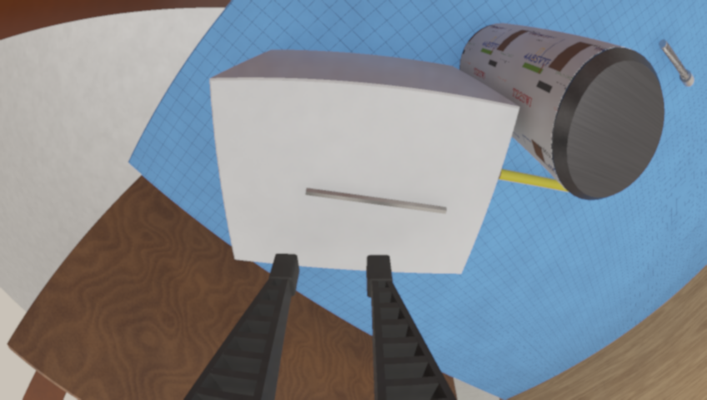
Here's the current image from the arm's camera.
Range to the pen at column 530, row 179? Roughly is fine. 9 in.
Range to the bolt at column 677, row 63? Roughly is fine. 6 in.
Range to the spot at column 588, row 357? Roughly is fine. 18 in.
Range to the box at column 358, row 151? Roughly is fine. 5 in.
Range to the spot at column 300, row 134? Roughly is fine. 5 in.
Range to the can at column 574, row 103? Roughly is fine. 3 in.
